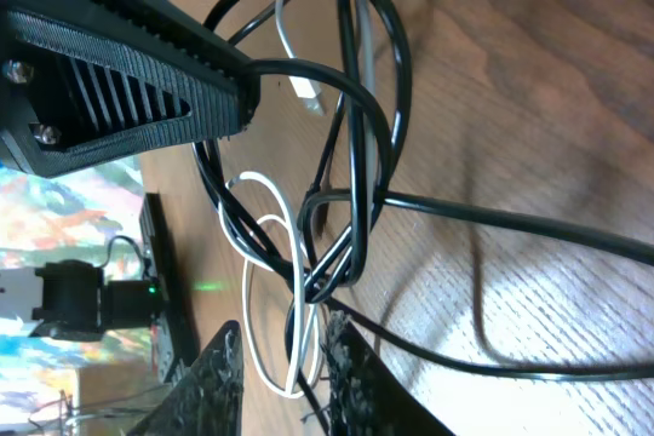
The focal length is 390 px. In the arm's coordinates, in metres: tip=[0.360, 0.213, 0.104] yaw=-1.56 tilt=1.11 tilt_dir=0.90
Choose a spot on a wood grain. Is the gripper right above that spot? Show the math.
Wood grain: pixel (538, 137)
Spot straight below the gripper: (517, 331)
Gap right in the picture: about 0.017 m
Gap up in the picture: about 0.075 m
Picture right, in the arm's axes = (cos(yaw), sin(yaw)) = (cos(-1.56), sin(-1.56)) = (0.011, -1.000)
Picture up, in the arm's axes = (-sin(yaw), cos(yaw)) = (1.000, 0.011)
Move = gap right * picture right + gap up * picture up = 0.017 * (0.011, -1.000) + 0.075 * (1.000, 0.011) = (0.075, -0.016) m
Goal = tip + move = (0.360, 0.213) + (0.075, -0.016) = (0.435, 0.197) m
Distance to move = sqrt(0.075^2 + (-0.016)^2) = 0.077 m
Lined up (within 0.02 m)? 0.077 >= 0.02, so no
